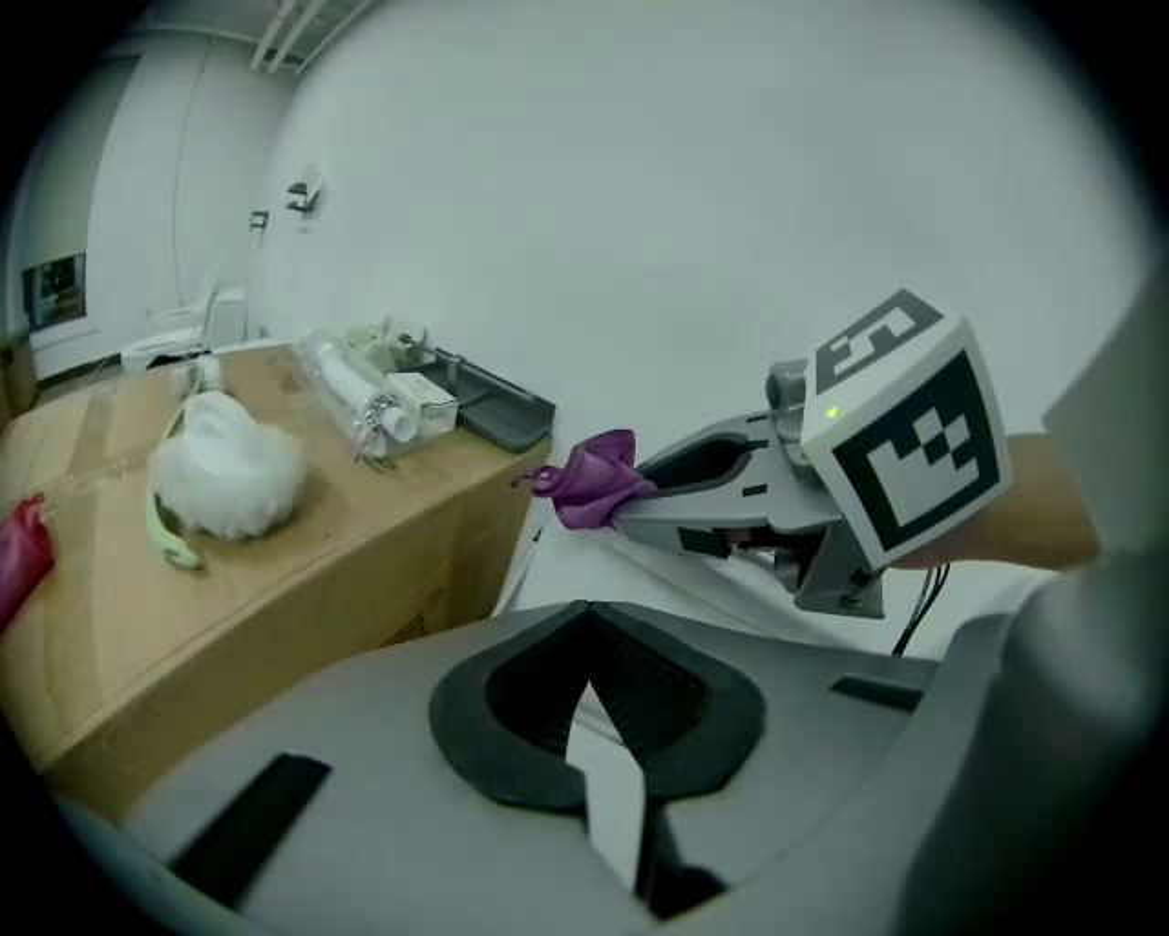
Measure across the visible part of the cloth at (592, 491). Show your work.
Real size ≈ 4.9 cm
Edges: (570, 452), (609, 521)
Size in pixels = √((609 - 570)² + (521 - 452)²) = 79 px
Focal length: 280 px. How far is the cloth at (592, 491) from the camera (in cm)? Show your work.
Depth = focal length × real size / size in pixels = 280 × 4.9 / 79 = 17.4 cm
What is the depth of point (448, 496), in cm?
27.1
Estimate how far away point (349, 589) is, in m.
0.181
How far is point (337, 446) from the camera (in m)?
0.256
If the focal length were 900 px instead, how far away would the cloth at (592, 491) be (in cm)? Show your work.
Depth = focal length × real size / size in pixels = 900 × 4.9 / 79 = 55.8 cm
